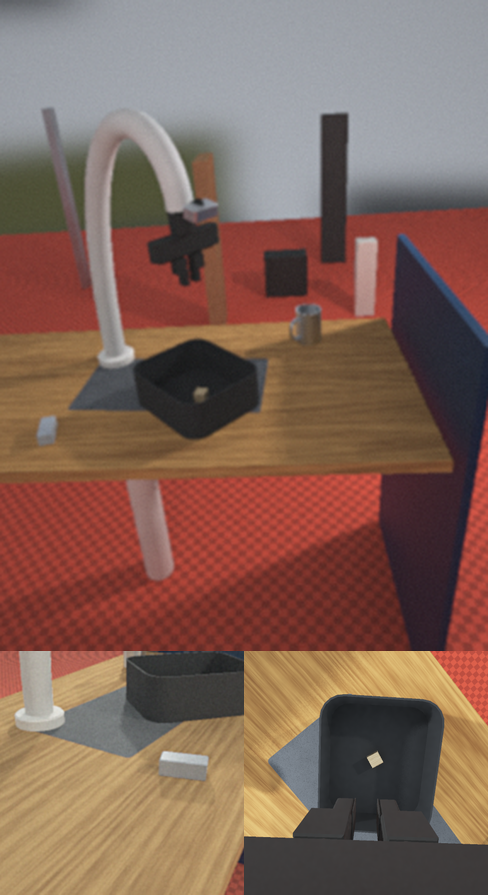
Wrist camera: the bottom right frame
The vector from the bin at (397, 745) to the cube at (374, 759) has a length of six centimetres.
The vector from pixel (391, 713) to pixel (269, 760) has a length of twenty-seven centimetres.
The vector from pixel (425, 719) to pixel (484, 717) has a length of ninety-eight centimetres.
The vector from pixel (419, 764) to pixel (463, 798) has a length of twelve centimetres.
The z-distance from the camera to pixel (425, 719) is forty centimetres.
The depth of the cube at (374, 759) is forty centimetres.
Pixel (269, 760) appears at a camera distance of forty-three centimetres.
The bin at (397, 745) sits forty-one centimetres from the camera.
